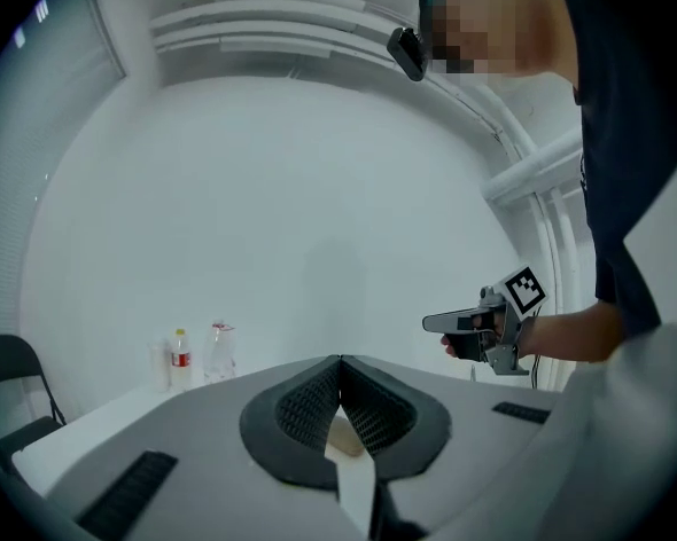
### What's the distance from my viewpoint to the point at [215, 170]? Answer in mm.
626mm

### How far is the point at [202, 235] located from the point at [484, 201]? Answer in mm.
1899mm

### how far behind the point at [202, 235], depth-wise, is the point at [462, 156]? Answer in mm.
620mm

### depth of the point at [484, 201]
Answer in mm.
1139mm

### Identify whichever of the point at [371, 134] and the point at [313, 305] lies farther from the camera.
the point at [371, 134]

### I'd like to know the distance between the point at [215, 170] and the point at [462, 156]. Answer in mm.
1858mm

